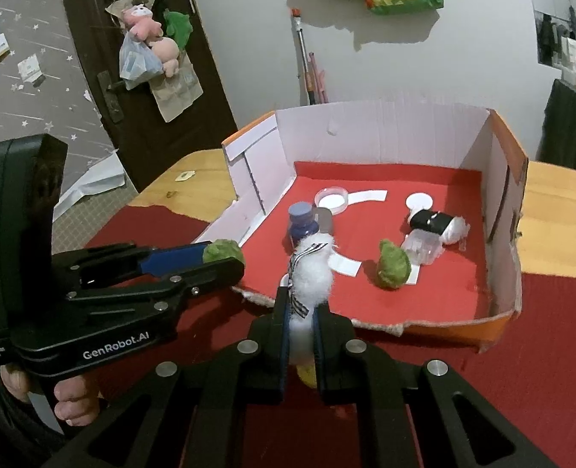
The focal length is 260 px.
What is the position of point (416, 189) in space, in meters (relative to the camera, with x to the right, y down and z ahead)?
(0.157, -0.055, 0.293)

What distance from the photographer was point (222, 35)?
118.4 cm

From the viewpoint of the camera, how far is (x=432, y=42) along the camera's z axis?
2.565ft

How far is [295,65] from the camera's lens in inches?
46.14

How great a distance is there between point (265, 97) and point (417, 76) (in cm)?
86.7

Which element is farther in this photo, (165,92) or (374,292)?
(165,92)

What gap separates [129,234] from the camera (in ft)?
1.397

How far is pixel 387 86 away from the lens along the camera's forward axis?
1.044m

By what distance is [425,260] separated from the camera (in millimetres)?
209

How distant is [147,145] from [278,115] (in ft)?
3.489

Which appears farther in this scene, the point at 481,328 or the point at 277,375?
the point at 481,328

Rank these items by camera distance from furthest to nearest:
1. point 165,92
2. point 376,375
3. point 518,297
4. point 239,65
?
point 239,65
point 165,92
point 518,297
point 376,375

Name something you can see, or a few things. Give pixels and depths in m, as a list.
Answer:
- checked bow (298, 262): 0.115 m

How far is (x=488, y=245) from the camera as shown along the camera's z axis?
0.201m

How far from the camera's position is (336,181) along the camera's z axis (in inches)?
13.84

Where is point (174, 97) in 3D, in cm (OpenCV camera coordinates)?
(-60.3, -70.4, 115.3)

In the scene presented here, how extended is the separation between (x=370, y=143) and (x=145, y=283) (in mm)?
287

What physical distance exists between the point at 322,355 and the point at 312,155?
1.019 feet
